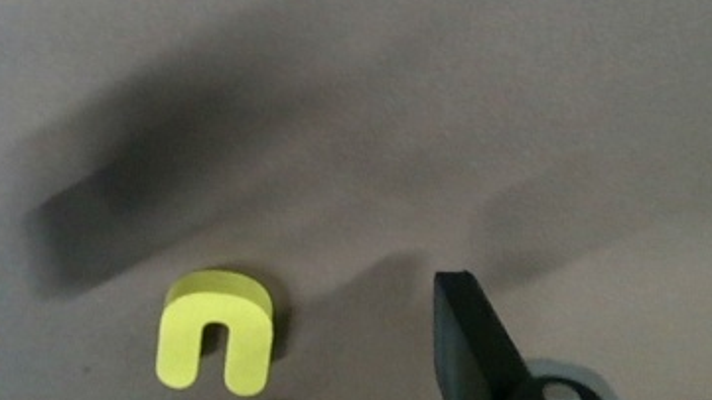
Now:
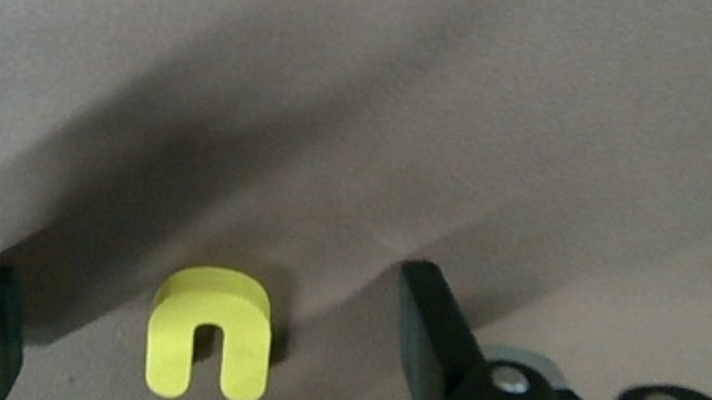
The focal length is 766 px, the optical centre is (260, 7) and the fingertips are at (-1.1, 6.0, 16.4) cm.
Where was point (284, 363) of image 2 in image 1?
[285, 359]
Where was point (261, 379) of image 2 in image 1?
[262, 374]
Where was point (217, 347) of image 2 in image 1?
[223, 343]
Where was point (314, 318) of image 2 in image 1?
[314, 317]
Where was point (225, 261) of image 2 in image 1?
[231, 257]
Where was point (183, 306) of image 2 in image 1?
[192, 306]
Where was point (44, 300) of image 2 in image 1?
[56, 289]
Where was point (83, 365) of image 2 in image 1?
[98, 356]
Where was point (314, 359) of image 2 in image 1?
[312, 356]
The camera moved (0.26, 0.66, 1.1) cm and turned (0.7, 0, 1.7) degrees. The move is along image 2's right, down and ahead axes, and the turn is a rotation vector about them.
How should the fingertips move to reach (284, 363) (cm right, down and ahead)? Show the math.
In image 1: (285, 359)
Lens distortion: small, but there's too little parallax to triangulate reliably
Depth ≈ 15.3 cm
Right of the camera = (x − centre x) × depth / focal length = (284 − 260) × 15.3 / 766 = 0.5 cm
Down from the camera = (y − centre y) × depth / focal length = (363 − 7) × 15.3 / 766 = 7.1 cm
From the fingertips = (right, down, depth) − fingertips = (0.5, 7.1, 15.3) − (-1.1, 6.0, 16.4) = (1.6, 1.1, -1.1) cm
Between the fingers? maybe
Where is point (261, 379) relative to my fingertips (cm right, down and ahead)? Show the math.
In image 1: (262, 374)
Lens distortion: small
Without the rotation = (262, 374) rotated by (-0.7, 0, -1.7) degrees = (273, 385)
Disparity in x = 273 − 261 = 12 px
Pixels from centre = 273 − 260 = 13 px
Depth = (focal length × move right − pixels from centre × move ahead) / disparity = (766 × 0.26 − 13 × 1.1) / 12 = (199.16 − 14.3) / 12 = 184.86 / 12 = 15.4 cm
Right of the camera = (x − centre x) × depth / focal length = (261 − 260) × 15.4 / 766 = 0.0 cm
Down from the camera = (y − centre y) × depth / focal length = (379 − 7) × 15.4 / 766 = 7.5 cm
From the fingertips = (right, down, depth) − fingertips = (0.0, 7.5, 15.4) − (-1.1, 6.0, 16.4) = (1.1, 1.5, -1.0) cm
Between the fingers? maybe
